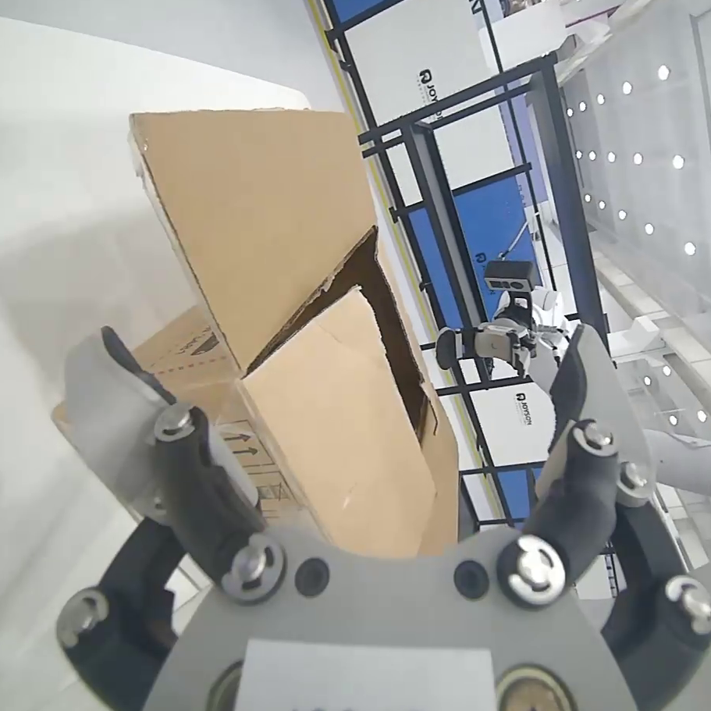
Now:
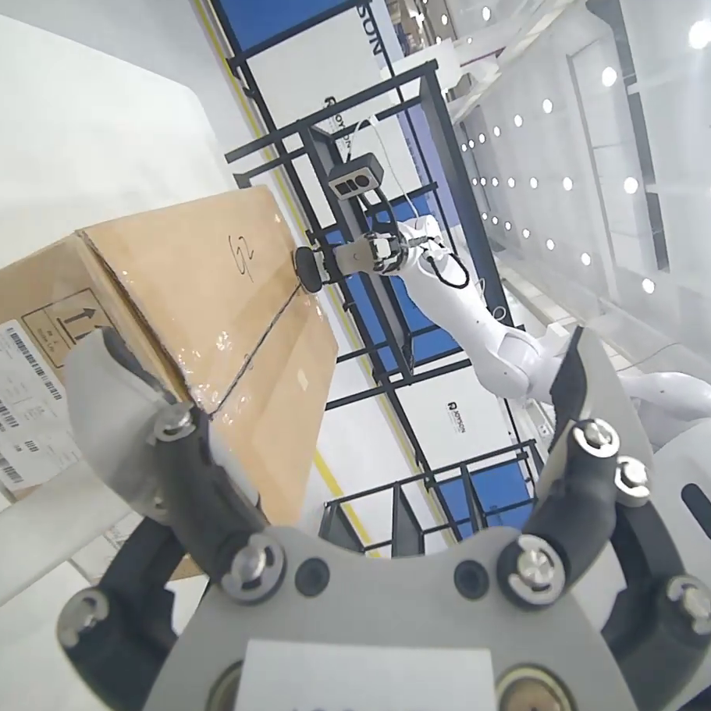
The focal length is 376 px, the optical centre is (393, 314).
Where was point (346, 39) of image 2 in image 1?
[447, 7]
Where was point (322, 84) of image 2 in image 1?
[418, 58]
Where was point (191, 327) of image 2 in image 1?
[328, 423]
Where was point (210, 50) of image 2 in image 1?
[309, 20]
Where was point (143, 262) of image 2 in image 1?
[292, 371]
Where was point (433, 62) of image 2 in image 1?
[552, 56]
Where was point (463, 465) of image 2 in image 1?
[528, 467]
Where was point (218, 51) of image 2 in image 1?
[317, 22]
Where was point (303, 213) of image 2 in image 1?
[390, 192]
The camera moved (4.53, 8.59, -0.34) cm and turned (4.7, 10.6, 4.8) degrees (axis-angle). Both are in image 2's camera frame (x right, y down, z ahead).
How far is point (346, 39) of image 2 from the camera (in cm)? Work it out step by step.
Same point in image 1: (447, 7)
Lens distortion: too large to triangulate
Depth ~ 269.1 cm
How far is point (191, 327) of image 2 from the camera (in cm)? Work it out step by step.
Same point in image 1: (328, 423)
Lens distortion: small
Corrected for the turn = (328, 423) rotated by (-4.7, -10.6, -4.8) degrees = (262, 472)
Parallax in y = 472 - 327 = 145 px
Pixels from centre = 472 - 314 = 158 px
Depth = (focal length * move down - pixels from centre * move ahead) / parallax = (376 * 8.59 - 158 * (-0.34)) / 145 = (3229.84 - (-53.72)) / 145 = 3283.56 / 145 = 22.6 cm
